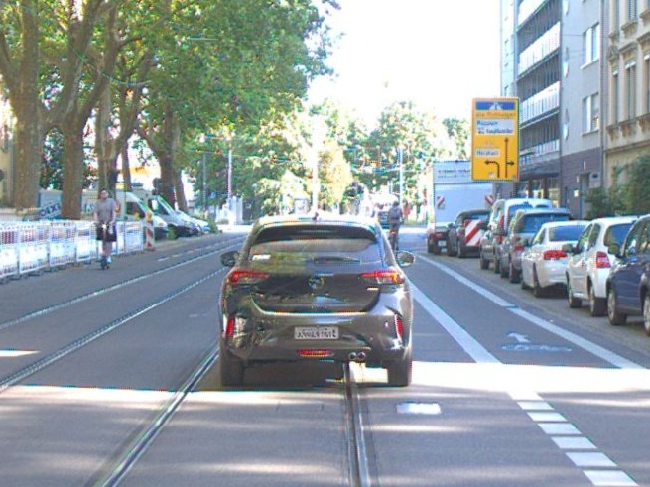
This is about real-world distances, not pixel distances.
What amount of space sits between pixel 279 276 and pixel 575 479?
4.66m

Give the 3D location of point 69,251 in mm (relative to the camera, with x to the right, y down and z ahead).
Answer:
(-6901, 190, 43722)

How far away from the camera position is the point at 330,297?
13.0m

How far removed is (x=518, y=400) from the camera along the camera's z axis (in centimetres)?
1289

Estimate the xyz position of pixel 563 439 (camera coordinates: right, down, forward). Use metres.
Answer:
(1.58, 1.24, 10.59)

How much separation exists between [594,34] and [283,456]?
192 ft

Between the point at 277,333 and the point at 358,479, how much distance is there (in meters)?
4.17

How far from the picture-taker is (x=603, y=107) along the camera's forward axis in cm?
6326

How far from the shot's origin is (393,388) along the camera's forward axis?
44.8 ft

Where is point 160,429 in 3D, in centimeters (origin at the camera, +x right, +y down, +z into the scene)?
(-116, 126, 1147)

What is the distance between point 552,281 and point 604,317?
604cm

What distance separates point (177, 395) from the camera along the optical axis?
13.2 m

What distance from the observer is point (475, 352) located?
17245 mm

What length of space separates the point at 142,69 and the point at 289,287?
6379 cm

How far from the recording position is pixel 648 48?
179 feet

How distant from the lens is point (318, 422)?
11.6 meters

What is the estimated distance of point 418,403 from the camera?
12.8 m
